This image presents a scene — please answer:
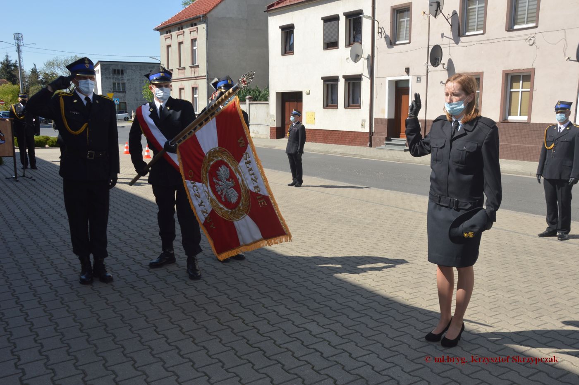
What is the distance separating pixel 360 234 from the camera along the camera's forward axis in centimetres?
769

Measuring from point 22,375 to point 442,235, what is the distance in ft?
10.1

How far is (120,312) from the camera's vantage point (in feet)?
14.9

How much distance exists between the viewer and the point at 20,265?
5.88m

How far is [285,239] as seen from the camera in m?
5.80

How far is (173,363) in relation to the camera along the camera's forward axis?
3.58m

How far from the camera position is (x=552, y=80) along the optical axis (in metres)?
18.2

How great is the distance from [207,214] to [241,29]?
119 ft

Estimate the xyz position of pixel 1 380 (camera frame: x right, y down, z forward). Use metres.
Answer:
(-1.89, 1.23, 3.33)

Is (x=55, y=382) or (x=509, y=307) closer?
(x=55, y=382)

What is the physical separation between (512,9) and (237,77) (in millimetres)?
22975

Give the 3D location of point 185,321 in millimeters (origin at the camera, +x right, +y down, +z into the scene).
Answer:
(-886, 1099, 4340)

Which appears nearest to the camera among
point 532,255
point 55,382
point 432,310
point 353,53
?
point 55,382

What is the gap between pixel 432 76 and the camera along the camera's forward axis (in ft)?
73.0

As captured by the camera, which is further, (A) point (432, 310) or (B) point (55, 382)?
(A) point (432, 310)

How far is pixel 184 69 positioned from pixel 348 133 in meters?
20.2

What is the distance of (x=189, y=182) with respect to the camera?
17.5 feet

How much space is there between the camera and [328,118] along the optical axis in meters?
28.0

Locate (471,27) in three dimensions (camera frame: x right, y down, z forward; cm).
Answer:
(747, -677, 2094)

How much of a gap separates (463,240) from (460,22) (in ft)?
64.6

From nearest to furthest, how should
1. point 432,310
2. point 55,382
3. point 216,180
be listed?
point 55,382
point 432,310
point 216,180

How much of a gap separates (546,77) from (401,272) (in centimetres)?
1581
